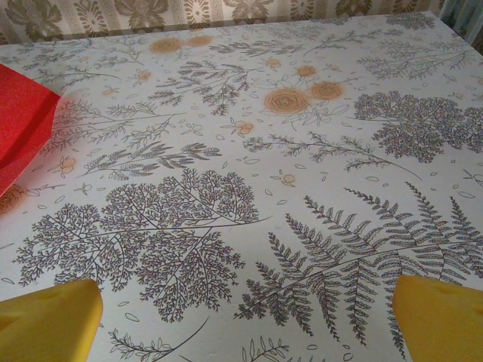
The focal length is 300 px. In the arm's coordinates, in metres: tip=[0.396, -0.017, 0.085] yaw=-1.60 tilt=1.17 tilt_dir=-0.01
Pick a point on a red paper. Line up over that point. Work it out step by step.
Red paper: pixel (27, 103)
Going straight down, the gripper lands at: (254, 346)
Offset right in the image ≈ -0.197 m
Offset up in the image ≈ 0.193 m
Image right, in the arm's axes = (cos(yaw), sin(yaw)) = (cos(-1.60), sin(-1.60)) = (-0.029, -1.000)
Image up, in the arm's axes = (-sin(yaw), cos(yaw)) = (1.000, -0.029)
Move = offset right * image right + offset up * image up = -0.197 * (-0.029, -1.000) + 0.193 * (1.000, -0.029) = (0.199, 0.191) m
Goal = tip + move = (0.396, -0.017) + (0.199, 0.191) = (0.595, 0.174) m
Distance to move = sqrt(0.199^2 + 0.191^2) = 0.276 m
Lined up already (within 0.02 m)? 0.276 >= 0.02, so no
